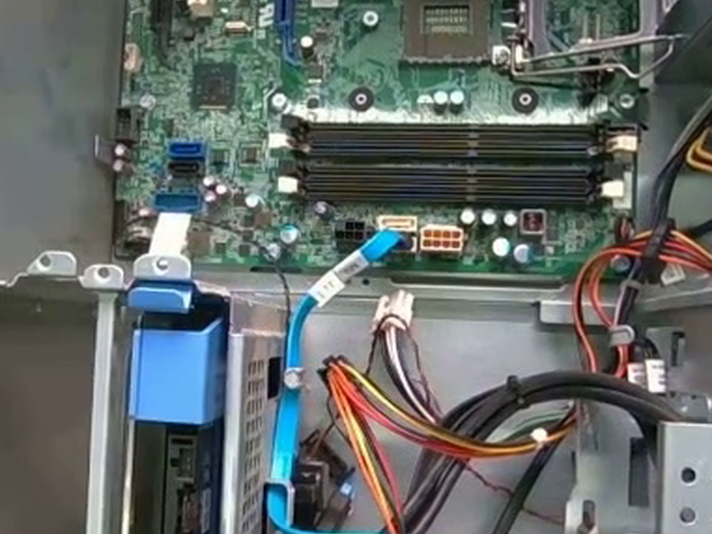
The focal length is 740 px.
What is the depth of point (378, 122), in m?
0.35
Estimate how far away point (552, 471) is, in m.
0.35
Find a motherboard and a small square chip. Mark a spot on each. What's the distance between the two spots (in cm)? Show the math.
Motherboard: pixel (380, 30), depth: about 35.5 cm
Small square chip: pixel (213, 81), depth: about 36.4 cm
Offset in the image plane: about 8.4 cm
Depth offset = 36.4 - 35.5 = 0.9 cm
Total distance = sqrt(offset in the image plane^2 + depth offset^2) = sqrt(8.4^2 + 0.9^2) = 8.4 cm
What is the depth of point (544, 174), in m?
0.33
